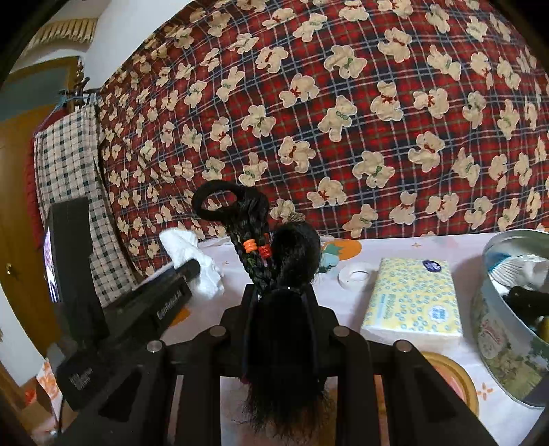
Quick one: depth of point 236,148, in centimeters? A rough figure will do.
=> ~42 centimeters
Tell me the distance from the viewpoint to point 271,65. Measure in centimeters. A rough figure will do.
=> ~31 centimeters
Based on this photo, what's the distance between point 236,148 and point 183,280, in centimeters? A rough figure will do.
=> ~36 centimeters
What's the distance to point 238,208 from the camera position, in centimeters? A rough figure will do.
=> ~12 centimeters
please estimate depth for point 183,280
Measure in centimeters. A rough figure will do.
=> ~13 centimeters
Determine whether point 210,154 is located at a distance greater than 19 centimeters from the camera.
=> yes
